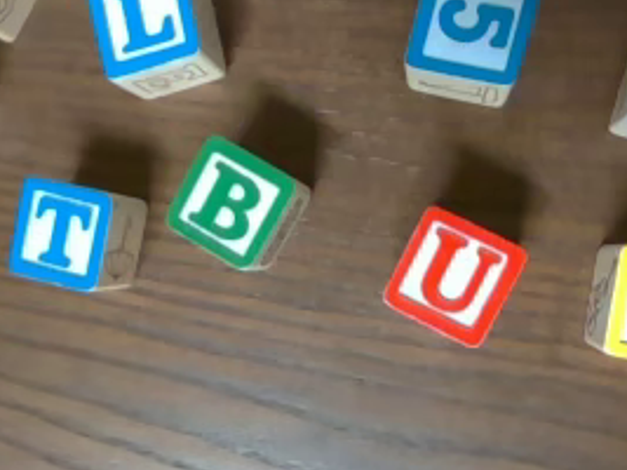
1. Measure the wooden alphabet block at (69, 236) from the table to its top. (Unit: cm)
3.1 centimeters
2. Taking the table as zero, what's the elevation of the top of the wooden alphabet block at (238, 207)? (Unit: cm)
3.0 centimeters
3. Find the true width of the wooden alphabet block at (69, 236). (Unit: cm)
3.8 centimeters
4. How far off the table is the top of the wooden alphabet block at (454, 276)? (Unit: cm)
3.1 centimeters
